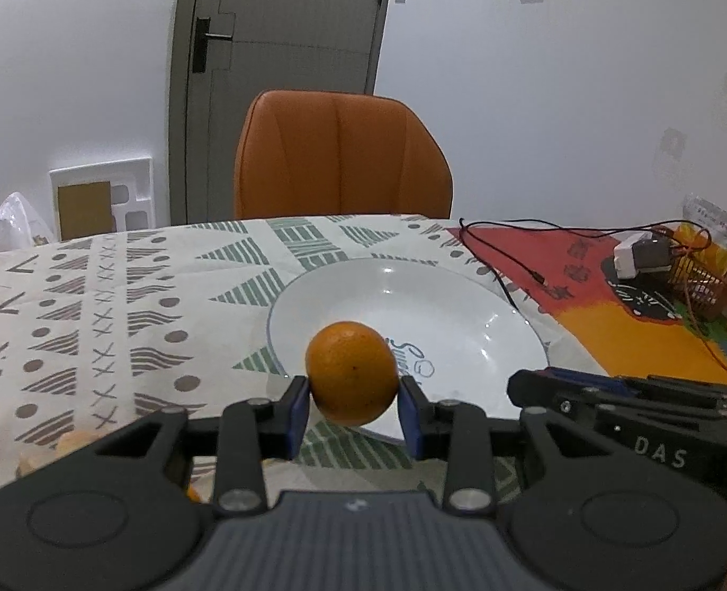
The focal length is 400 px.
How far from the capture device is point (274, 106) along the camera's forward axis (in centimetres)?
64.7

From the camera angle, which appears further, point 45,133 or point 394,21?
point 394,21

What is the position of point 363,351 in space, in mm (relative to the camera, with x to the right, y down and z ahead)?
(0, 21, 144)

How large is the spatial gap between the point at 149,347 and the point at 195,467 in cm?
10.9

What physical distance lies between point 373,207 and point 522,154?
1.640 ft

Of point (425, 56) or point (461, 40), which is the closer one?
point (461, 40)

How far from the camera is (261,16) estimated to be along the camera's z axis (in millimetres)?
1249

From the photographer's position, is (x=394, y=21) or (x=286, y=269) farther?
(x=394, y=21)

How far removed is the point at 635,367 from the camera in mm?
351

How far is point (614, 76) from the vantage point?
665 mm

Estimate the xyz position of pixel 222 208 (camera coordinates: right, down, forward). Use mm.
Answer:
(-620, -381, 1631)

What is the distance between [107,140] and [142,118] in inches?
6.65

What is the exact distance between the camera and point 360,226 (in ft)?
1.712

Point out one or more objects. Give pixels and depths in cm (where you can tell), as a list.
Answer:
- white plate [445, 309]: 34.4 cm
- orange chair [342, 155]: 76.9 cm
- grey door [281, 44]: 135.4 cm
- tablecloth [96, 320]: 27.7 cm
- small basket [699, 288]

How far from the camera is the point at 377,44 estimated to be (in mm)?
1510

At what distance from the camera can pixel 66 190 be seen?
1206 mm

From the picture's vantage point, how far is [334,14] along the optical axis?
4.463 feet

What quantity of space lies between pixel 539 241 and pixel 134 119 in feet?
4.916
